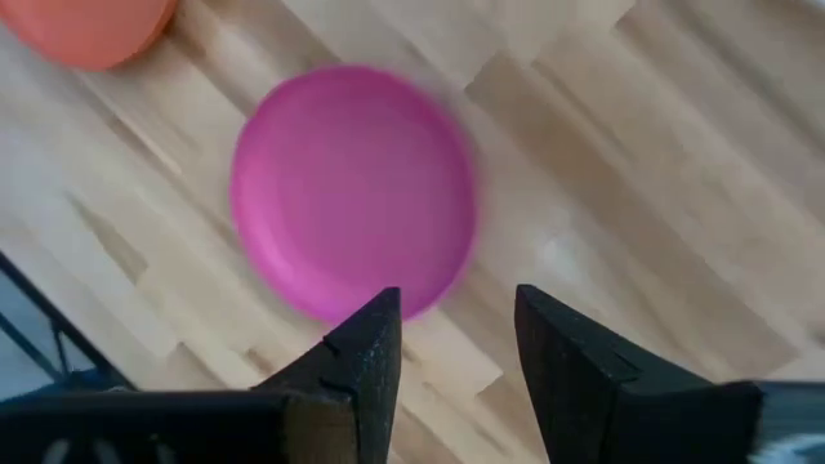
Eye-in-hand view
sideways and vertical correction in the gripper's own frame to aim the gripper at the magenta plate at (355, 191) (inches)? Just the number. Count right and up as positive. [-2.5, -1.2]
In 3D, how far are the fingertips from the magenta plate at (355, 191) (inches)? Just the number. 9.2
